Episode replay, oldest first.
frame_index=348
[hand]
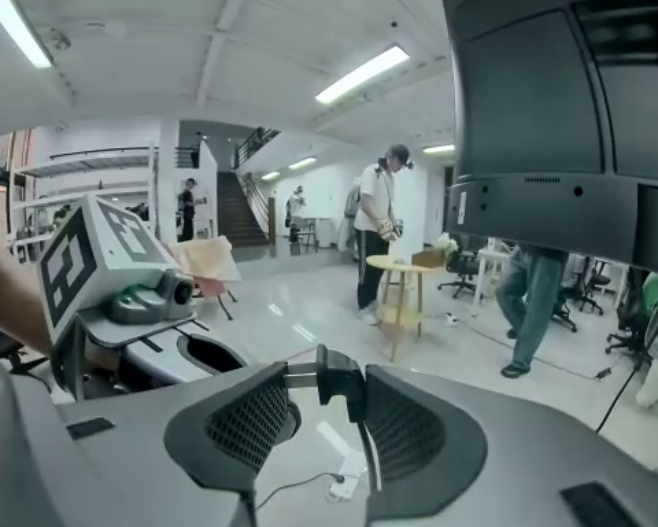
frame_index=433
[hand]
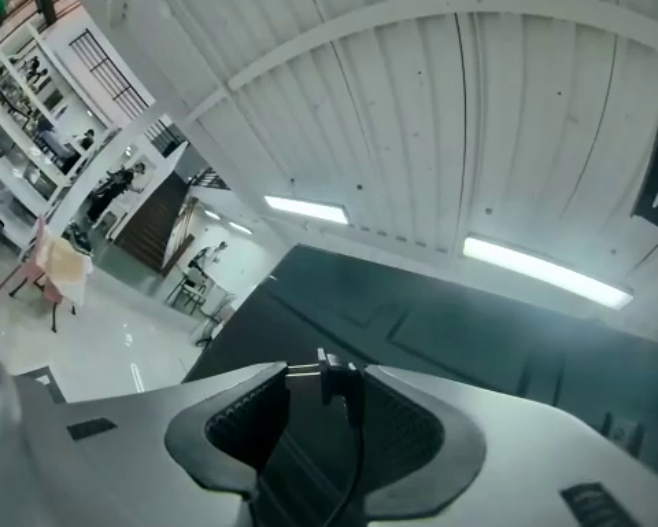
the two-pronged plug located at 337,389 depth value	0.10 m
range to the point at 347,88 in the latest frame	1.16 m
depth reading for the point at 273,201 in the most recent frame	2.39 m
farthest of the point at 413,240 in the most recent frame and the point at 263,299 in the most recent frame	The point at 413,240 in the most recent frame
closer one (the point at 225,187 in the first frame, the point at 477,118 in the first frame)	The point at 477,118 in the first frame
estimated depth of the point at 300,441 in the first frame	0.83 m
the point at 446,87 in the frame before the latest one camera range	2.07 m
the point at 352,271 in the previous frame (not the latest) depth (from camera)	4.05 m
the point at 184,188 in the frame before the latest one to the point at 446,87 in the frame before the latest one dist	5.34 m
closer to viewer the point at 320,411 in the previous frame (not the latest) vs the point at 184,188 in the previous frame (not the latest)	The point at 320,411 in the previous frame (not the latest)
